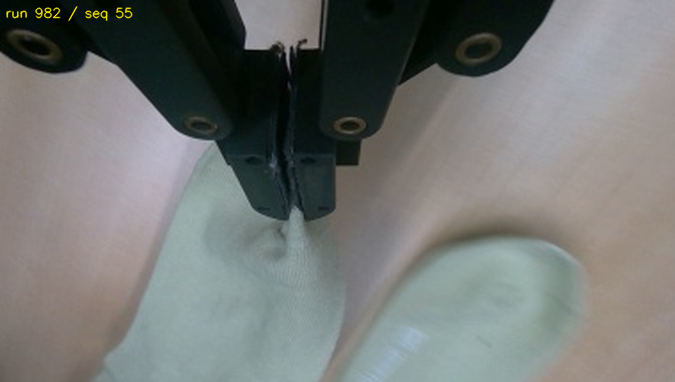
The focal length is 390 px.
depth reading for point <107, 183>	166 millimeters
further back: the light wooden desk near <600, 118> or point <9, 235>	Point <9, 235>
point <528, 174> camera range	155 millimeters
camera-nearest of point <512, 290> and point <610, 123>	Point <610, 123>
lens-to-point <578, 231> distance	162 millimeters
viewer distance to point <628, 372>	183 millimeters
